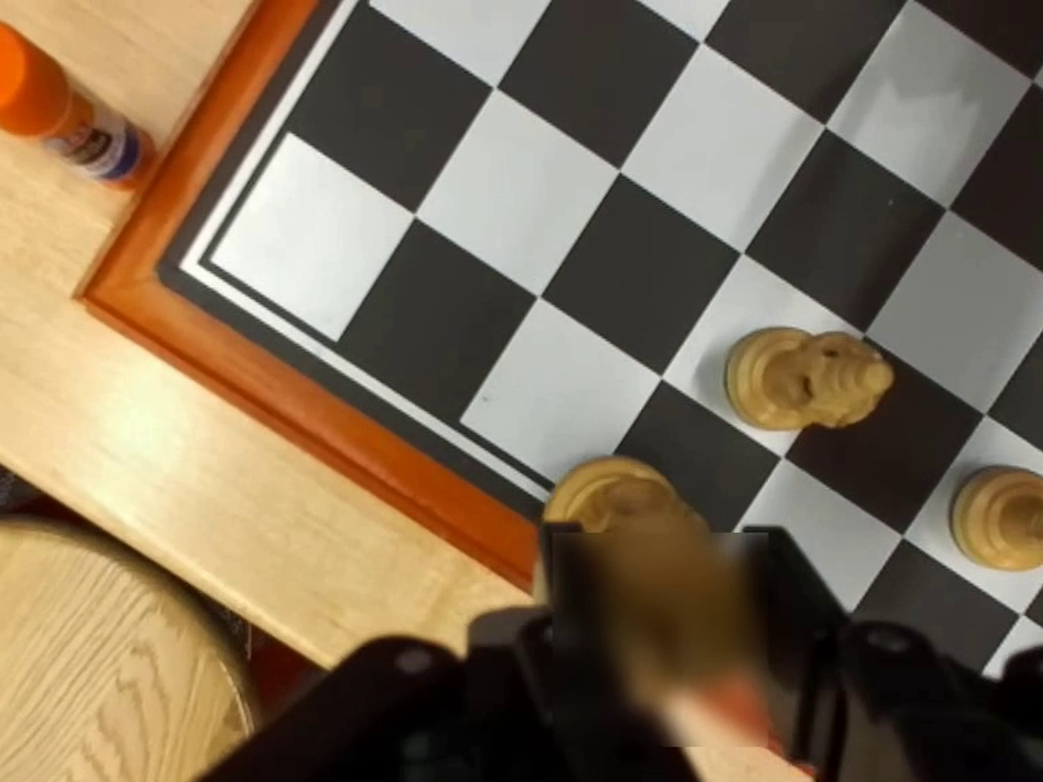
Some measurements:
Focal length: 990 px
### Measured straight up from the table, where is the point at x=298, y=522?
0.000 metres

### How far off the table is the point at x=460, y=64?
0.016 metres

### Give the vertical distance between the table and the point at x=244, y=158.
0.018 metres

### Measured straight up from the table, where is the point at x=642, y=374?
0.015 metres

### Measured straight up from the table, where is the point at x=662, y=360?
0.015 metres

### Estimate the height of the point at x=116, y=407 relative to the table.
0.000 metres

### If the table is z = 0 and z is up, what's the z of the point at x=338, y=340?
0.018 metres

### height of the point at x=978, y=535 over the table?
0.023 metres

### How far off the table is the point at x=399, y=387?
0.017 metres

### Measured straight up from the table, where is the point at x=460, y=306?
0.017 metres

